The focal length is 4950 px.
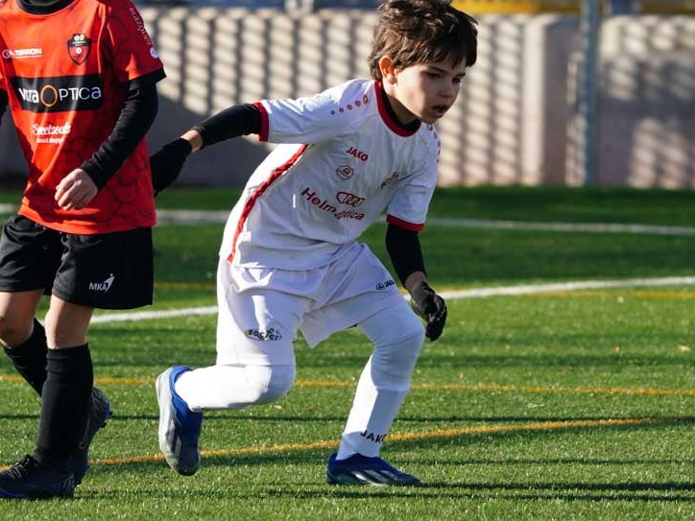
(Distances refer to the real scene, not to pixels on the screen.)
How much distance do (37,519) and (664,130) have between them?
22847 mm

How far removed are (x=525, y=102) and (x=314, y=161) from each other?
2238cm

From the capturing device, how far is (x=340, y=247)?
1372 cm

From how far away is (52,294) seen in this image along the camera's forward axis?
43.4ft

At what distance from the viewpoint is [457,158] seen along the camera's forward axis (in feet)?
119

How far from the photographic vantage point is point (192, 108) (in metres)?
37.5

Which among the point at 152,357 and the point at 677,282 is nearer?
the point at 152,357

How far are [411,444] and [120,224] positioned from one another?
2228 mm

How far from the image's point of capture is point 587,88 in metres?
35.0

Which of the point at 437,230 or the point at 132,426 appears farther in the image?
the point at 437,230

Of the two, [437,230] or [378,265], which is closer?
[378,265]

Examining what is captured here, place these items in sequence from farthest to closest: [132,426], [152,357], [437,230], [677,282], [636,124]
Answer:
[636,124] → [437,230] → [677,282] → [152,357] → [132,426]

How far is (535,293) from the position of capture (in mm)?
23768

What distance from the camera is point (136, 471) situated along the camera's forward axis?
46.1ft

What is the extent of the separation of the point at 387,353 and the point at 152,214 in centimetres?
81

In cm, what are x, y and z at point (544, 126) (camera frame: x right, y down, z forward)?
(143, -97, 3575)

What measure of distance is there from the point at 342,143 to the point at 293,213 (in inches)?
10.3

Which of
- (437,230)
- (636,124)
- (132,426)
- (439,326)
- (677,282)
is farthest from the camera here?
(636,124)

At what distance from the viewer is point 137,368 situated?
18.7m

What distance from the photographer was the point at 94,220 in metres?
13.0

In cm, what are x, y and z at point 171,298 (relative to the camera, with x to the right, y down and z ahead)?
(-82, 18, 2319)

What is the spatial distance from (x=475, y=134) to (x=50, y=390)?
906 inches

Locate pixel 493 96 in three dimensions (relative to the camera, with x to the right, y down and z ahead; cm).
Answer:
(107, -120, 3601)
